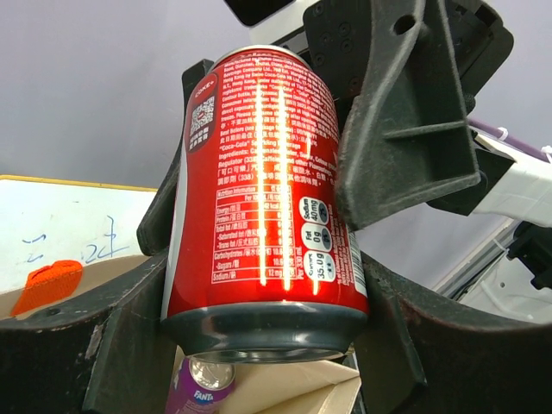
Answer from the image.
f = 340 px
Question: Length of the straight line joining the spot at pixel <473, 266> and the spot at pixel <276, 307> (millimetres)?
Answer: 847

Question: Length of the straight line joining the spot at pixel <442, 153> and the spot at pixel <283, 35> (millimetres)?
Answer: 119

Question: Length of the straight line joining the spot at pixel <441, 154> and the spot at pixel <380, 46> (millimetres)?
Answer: 46

